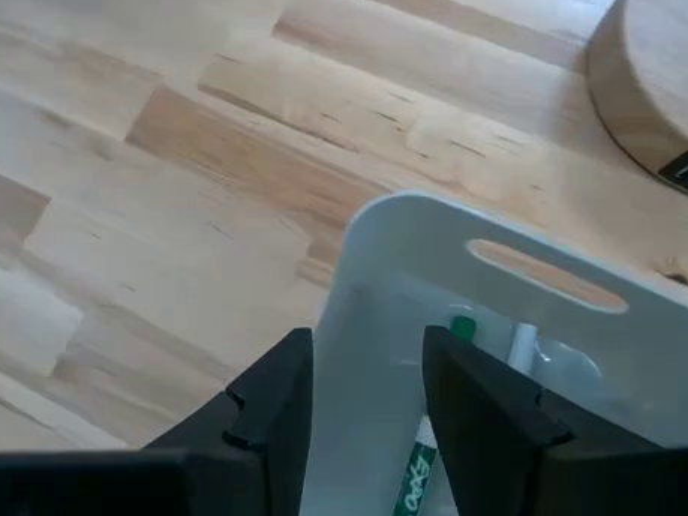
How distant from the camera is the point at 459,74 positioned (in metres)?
0.263

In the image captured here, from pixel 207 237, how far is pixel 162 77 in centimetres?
9.9

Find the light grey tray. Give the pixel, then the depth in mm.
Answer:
[588,375], 218 mm

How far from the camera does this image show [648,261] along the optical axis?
0.236 m

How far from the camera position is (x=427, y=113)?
0.846 feet

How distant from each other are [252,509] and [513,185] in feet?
0.741

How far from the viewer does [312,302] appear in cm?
23.5

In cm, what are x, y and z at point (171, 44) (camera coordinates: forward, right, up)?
(27.2, -9.8, 12.1)

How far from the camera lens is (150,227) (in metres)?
0.245

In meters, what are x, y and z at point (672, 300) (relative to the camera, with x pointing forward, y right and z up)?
(0.151, 0.100, -0.013)

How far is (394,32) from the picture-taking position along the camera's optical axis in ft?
0.887

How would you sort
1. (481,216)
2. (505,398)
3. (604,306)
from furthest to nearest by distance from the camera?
(604,306)
(481,216)
(505,398)

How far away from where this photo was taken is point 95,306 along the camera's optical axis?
23.6cm

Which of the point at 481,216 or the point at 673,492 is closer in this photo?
the point at 673,492

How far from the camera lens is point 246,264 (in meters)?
0.240

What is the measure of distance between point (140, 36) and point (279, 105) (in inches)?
3.72

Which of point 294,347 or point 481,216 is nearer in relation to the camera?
point 294,347

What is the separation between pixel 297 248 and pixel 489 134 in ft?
0.380
